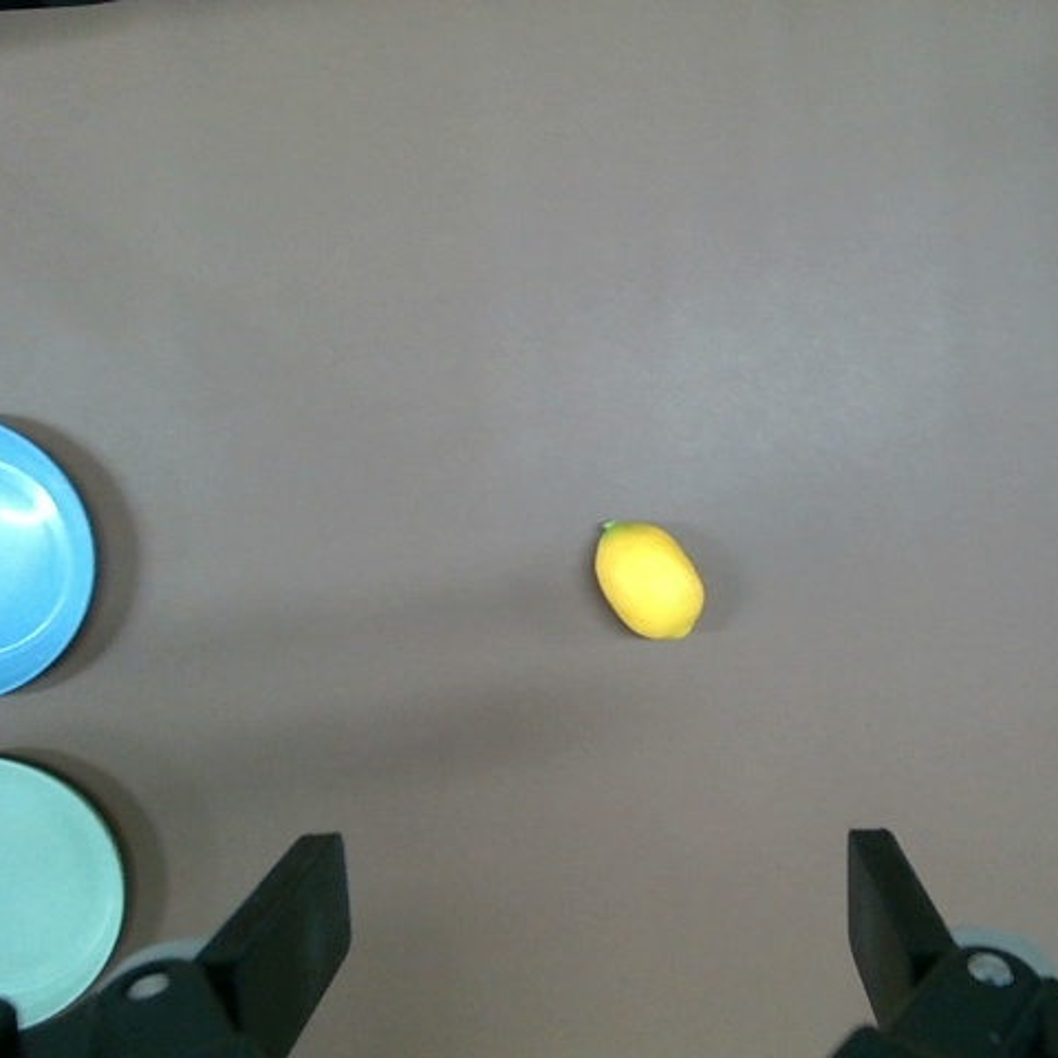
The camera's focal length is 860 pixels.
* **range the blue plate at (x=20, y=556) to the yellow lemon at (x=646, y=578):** 43.2 cm
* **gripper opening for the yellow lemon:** 6.7 cm
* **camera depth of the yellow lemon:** 55.9 cm
